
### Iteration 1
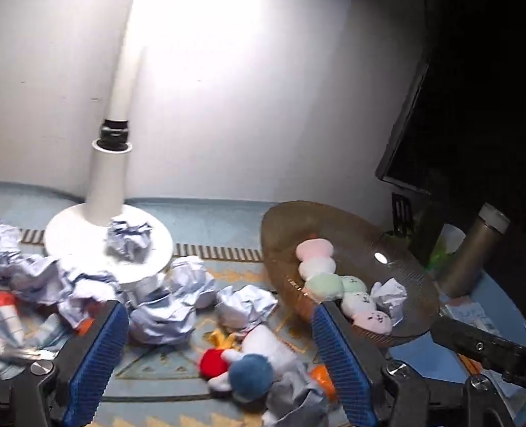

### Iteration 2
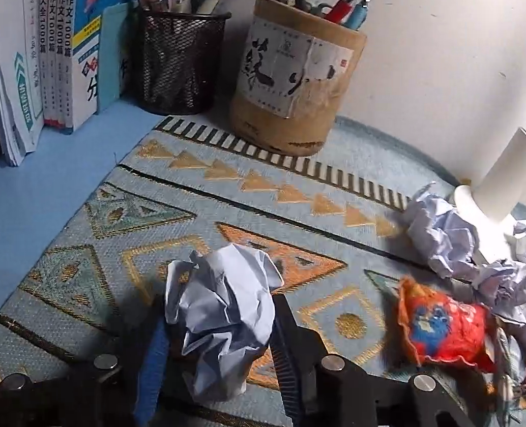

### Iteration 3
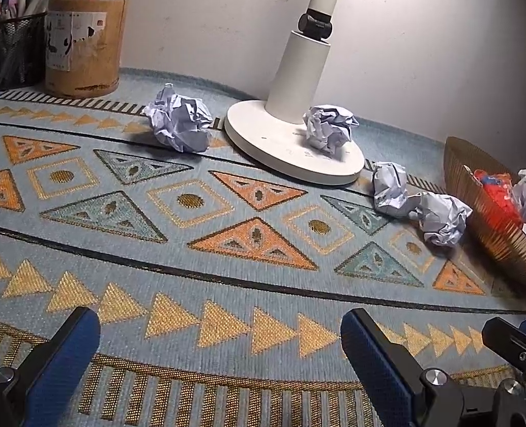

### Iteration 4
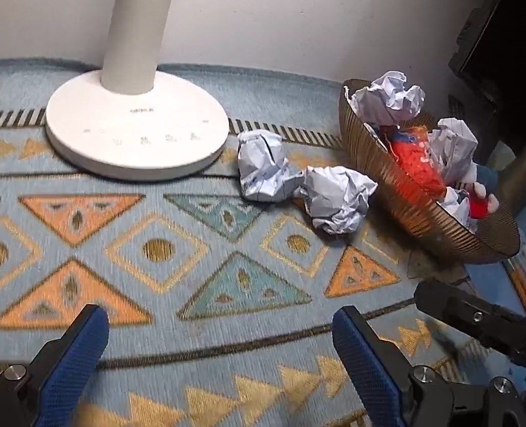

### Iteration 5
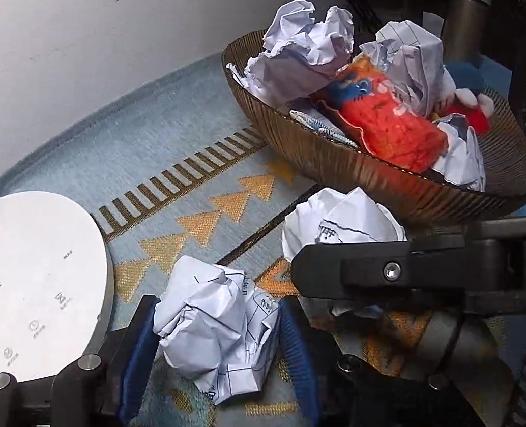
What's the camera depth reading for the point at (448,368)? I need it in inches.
5.2 inches
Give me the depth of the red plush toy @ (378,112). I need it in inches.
6.4 inches
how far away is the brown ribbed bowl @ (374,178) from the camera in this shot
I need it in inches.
5.3 inches
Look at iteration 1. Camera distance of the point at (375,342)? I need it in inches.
11.1 inches
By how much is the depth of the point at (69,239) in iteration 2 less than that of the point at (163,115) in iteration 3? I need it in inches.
3.5 inches
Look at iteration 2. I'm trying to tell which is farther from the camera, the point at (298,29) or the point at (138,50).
the point at (138,50)
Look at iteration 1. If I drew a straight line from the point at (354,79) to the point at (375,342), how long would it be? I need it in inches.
15.0 inches
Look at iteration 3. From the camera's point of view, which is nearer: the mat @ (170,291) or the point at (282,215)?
the mat @ (170,291)
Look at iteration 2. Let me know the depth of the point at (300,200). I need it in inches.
9.0 inches
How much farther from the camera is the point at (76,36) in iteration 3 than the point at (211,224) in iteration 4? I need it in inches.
1.6 inches
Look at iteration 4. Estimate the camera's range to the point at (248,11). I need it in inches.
11.7 inches
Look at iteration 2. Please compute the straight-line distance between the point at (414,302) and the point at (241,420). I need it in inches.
4.6 inches
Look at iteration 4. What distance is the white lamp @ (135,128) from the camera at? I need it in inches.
8.5 inches
